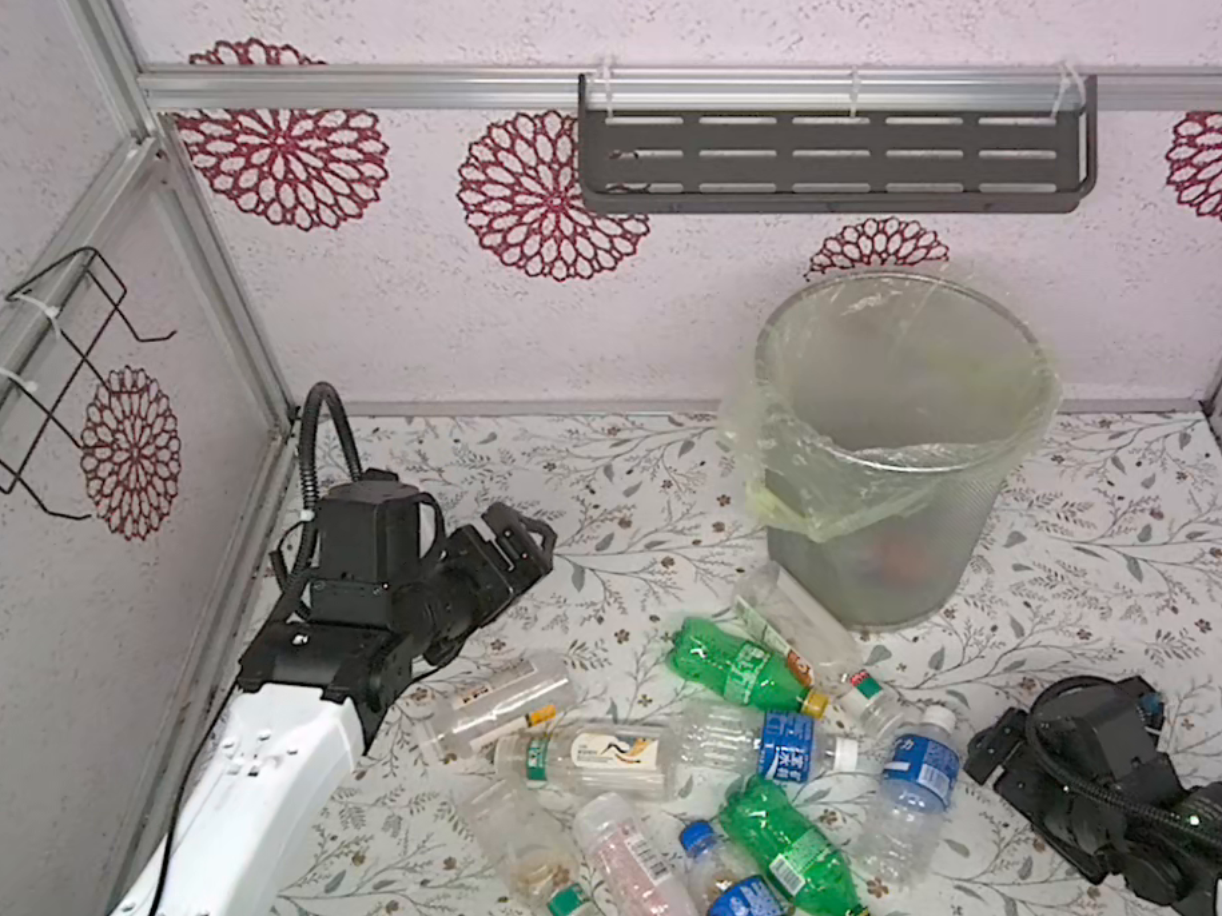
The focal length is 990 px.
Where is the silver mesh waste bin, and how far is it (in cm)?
(891, 442), 81.2 cm
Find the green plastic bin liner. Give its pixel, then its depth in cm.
(830, 435), 82.0 cm
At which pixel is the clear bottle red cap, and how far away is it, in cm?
(639, 859), 82.7 cm
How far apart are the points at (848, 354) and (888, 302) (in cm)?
6.3
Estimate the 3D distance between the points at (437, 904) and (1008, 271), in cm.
88.8
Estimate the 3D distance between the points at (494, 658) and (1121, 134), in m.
0.832
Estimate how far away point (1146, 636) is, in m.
1.030
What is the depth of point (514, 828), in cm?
89.9
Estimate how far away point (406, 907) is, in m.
0.856
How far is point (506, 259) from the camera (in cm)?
111.6
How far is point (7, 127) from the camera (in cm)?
79.5
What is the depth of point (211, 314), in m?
1.124
